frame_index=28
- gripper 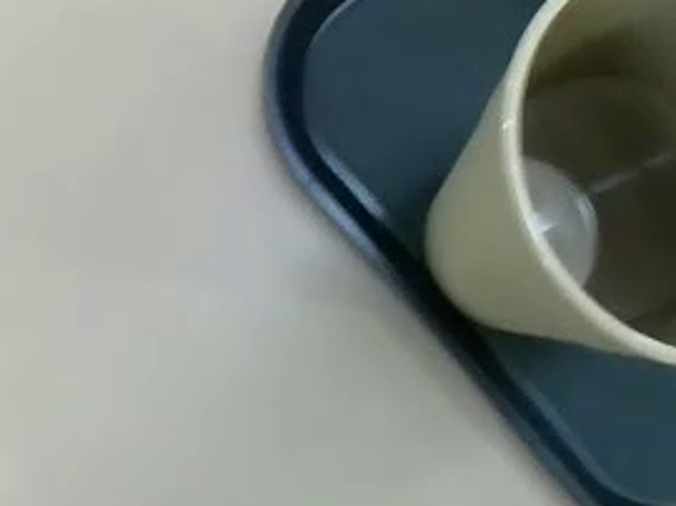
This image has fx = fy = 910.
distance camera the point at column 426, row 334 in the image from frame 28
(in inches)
12.8 inches.
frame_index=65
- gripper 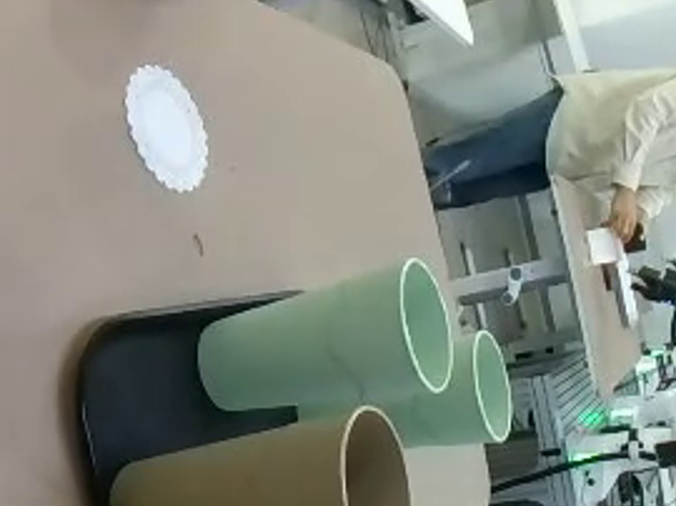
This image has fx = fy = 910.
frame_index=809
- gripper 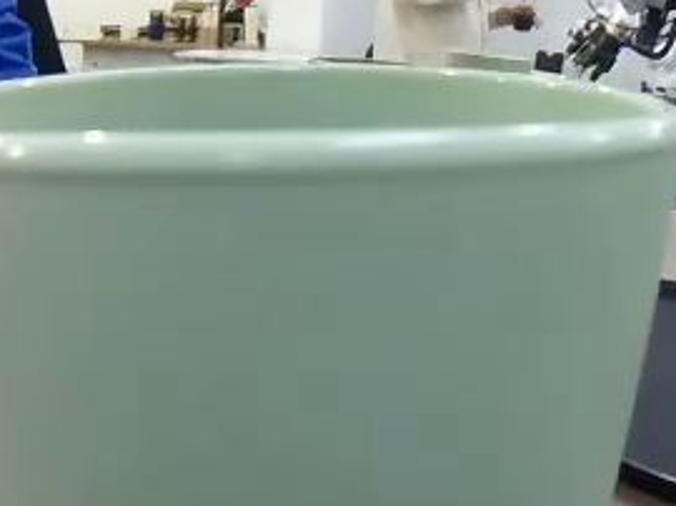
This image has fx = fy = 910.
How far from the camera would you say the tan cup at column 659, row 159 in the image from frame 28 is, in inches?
12.6 inches.
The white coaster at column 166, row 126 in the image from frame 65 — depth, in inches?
25.7 inches.
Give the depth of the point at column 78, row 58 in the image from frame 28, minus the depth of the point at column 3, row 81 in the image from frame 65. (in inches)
-7.1 inches.
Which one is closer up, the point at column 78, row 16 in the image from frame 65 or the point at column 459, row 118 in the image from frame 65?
The point at column 78, row 16 in the image from frame 65.
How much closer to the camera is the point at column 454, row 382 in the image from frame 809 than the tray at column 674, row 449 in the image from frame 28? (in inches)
10.5 inches.
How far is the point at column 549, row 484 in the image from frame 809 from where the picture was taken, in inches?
2.7 inches.
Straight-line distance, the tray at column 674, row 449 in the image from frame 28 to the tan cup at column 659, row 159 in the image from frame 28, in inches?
4.3 inches.
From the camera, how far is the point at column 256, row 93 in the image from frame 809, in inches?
4.6 inches.
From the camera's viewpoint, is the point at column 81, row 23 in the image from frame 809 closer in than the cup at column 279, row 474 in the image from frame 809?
No.
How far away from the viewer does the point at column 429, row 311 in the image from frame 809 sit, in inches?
2.2 inches.
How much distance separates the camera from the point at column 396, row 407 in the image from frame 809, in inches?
2.3 inches.
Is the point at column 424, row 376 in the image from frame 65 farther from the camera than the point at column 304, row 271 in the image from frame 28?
Yes.
